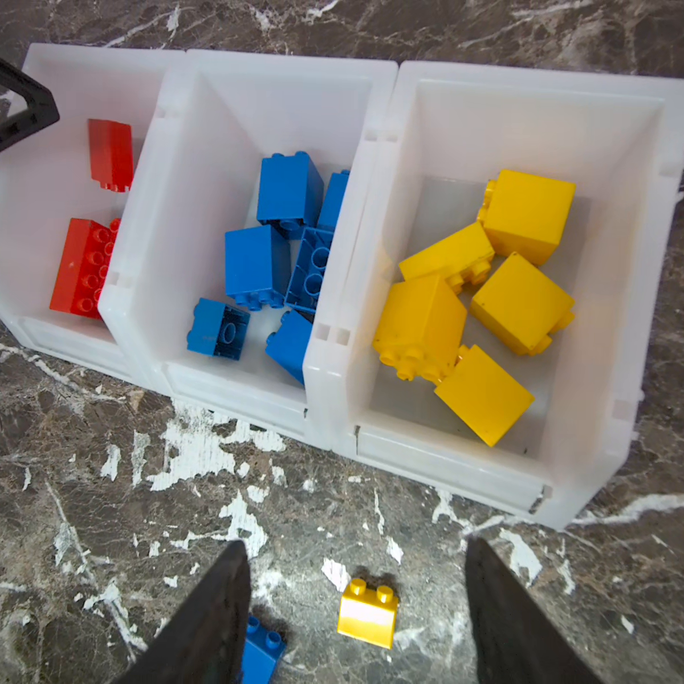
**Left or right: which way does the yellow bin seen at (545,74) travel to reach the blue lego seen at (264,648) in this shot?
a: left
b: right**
a

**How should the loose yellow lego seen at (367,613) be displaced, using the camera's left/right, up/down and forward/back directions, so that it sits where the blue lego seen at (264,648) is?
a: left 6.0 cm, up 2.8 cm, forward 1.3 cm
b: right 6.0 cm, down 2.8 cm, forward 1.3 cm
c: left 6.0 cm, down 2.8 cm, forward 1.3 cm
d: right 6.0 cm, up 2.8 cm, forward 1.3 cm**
c

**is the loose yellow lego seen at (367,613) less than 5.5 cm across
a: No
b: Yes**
b

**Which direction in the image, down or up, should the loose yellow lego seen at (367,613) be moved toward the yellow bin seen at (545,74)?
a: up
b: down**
a

